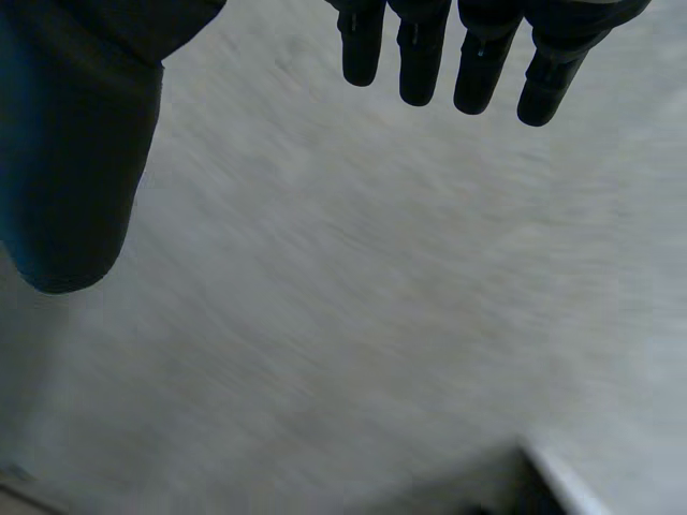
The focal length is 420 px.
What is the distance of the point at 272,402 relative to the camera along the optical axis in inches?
32.11

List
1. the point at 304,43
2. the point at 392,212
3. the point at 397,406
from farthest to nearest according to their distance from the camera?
the point at 397,406 → the point at 392,212 → the point at 304,43

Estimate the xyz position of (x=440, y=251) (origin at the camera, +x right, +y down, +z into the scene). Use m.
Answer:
(0.174, -0.004, 0.733)

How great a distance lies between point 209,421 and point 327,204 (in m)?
0.485

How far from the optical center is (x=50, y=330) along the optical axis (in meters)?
0.698

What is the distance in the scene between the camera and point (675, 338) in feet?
2.928

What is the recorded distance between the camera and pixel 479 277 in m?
0.765

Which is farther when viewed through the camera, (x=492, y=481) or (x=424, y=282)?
(x=492, y=481)

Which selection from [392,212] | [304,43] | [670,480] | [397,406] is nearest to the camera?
[304,43]

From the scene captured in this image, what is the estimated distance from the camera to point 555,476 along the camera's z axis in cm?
89.2

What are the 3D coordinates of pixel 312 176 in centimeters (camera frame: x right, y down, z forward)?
(-4.1, -12.0, 65.3)

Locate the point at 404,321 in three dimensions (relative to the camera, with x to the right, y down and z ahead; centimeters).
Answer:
(11.8, 12.4, 78.1)

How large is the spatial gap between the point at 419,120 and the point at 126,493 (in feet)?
3.014

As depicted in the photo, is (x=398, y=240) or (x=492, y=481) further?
(x=492, y=481)

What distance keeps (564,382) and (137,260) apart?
87.3cm

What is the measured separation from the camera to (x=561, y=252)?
0.767 m

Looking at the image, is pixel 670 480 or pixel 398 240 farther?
pixel 670 480

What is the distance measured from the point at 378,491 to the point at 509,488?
329 millimetres

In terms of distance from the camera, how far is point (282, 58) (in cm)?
58.2

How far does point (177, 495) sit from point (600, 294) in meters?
0.953

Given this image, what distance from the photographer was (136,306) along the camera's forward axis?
0.700 meters

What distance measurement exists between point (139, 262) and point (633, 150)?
83.8 cm

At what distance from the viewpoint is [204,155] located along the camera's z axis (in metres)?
0.619
